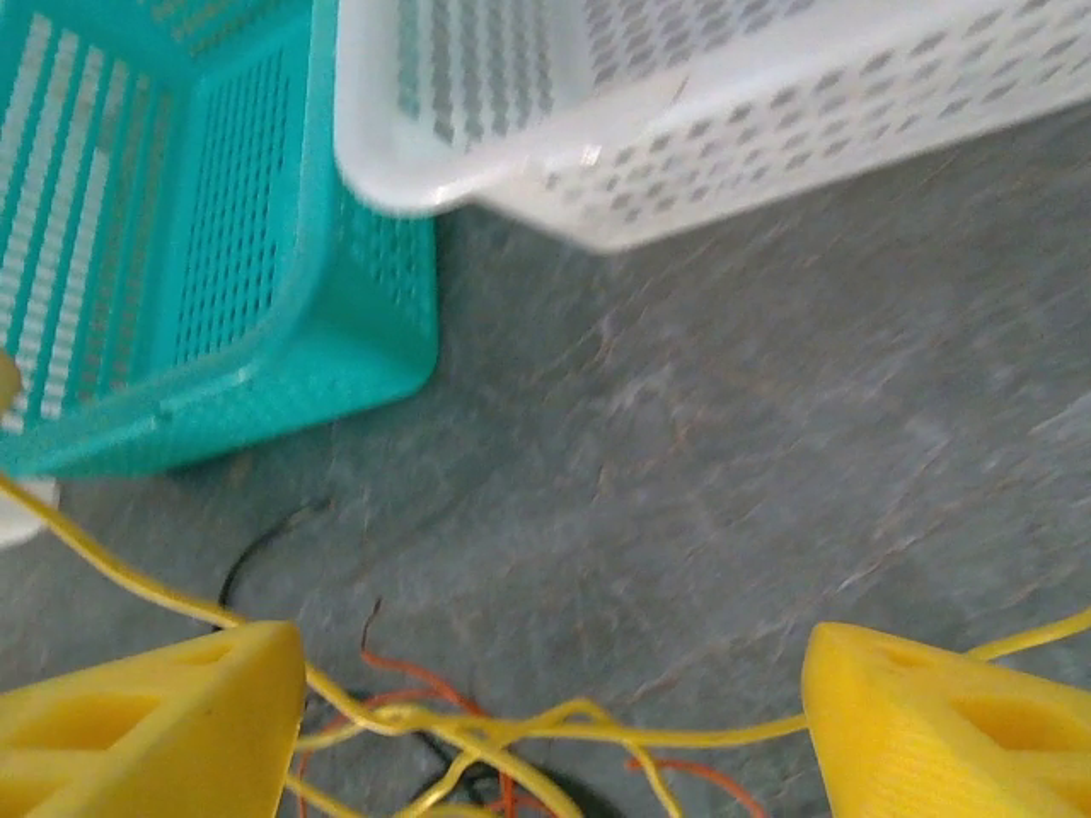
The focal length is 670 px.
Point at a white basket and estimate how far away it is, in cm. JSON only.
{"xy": [619, 123], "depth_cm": 14.1}
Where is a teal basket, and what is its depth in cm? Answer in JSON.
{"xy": [207, 302], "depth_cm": 37.0}
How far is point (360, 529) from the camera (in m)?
0.277
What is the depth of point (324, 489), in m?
0.293
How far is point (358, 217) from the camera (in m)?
0.225
